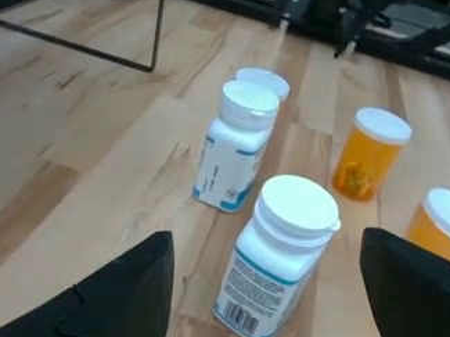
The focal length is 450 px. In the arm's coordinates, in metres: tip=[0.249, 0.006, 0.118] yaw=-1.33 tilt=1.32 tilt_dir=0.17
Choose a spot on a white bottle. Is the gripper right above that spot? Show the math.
White bottle: pixel (284, 237)
Going straight down, the gripper lands: below the image
Offset right in the image ≈ 0.032 m
Offset up in the image ≈ 0.073 m
Image right, in the arm's axes = (cos(yaw), sin(yaw)) = (cos(-1.33), sin(-1.33)) = (0.238, -0.971)
Image up, in the arm's axes = (-sin(yaw), cos(yaw)) = (0.971, 0.238)
Move = offset right * image right + offset up * image up = 0.032 * (0.238, -0.971) + 0.073 * (0.971, 0.238) = (0.078, -0.014) m
Target = tip + move = (0.249, 0.006) + (0.078, -0.014) = (0.327, -0.008) m
Length of the move = sqrt(0.078^2 + (-0.014)^2) = 0.079 m
Lined up (within 0.02 m)? 0.079 >= 0.02, so no
